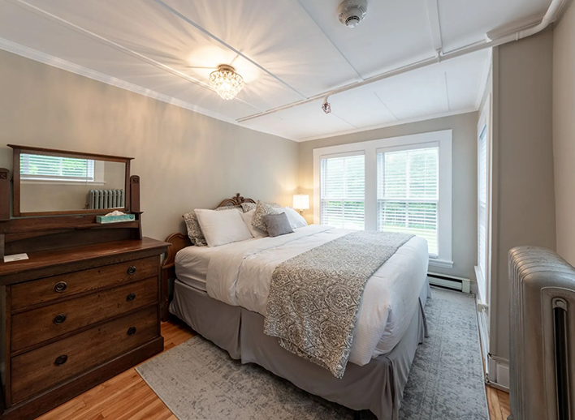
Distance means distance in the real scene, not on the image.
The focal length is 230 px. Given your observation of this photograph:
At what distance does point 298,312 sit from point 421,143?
326cm

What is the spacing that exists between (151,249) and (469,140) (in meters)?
4.08

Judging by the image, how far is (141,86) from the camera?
2.49 metres

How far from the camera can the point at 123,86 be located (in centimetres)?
240

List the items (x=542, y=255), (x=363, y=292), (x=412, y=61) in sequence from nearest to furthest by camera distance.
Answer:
(x=542, y=255), (x=363, y=292), (x=412, y=61)

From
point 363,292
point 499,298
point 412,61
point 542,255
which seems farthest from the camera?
point 412,61

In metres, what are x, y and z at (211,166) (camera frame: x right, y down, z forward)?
(-1.05, -0.60, 3.26)

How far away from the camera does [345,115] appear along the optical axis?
3.42m

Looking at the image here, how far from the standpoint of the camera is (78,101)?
2133 mm

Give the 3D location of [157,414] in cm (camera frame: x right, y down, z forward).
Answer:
(-82, 131, 149)

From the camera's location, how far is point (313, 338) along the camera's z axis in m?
1.45

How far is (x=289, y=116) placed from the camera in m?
3.46

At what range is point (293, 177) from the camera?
4.85 metres

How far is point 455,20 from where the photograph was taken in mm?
1587

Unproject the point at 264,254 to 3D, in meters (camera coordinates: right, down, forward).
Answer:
(-0.21, 0.41, 2.15)

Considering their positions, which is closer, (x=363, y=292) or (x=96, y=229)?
(x=363, y=292)

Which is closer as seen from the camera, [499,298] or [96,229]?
[499,298]

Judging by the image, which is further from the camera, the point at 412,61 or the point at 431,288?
the point at 431,288

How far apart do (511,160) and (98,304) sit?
3.20 meters

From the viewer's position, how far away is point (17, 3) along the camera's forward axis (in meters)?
1.42

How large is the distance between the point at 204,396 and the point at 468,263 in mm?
3550

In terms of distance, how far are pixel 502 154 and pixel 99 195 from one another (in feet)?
11.0

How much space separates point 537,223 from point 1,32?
156 inches
